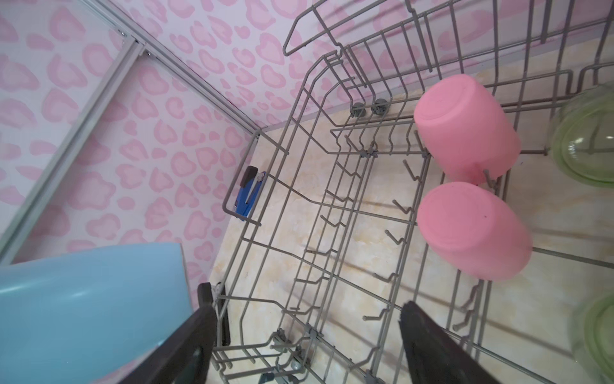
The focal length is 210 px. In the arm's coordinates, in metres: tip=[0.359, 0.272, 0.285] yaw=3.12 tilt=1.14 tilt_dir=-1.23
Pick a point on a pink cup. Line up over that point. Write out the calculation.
Pink cup: at (472, 229)
Where the gripper would land: (430, 326)
Offset right in the image ≈ 0.075 m
Offset up in the image ≈ 0.059 m
Image right, in the arm's axes = (cos(yaw), sin(yaw)) = (cos(3.12), sin(3.12)) = (-1.000, 0.022)
Image up, in the arm's axes = (-sin(yaw), cos(yaw)) = (-0.022, -1.000)
Move = offset right × image right + offset up × image up = 0.075 × (-1.000, 0.022) + 0.059 × (-0.022, -1.000) = (-0.076, -0.057) m
New position = tip + move = (0.359, 0.272) + (-0.076, -0.057) = (0.283, 0.215) m
Length of the move = √((-0.076)² + (-0.057)²) = 0.095 m
Lined up to begin with (within 0.02 m)? 0.095 ≥ 0.02, so no
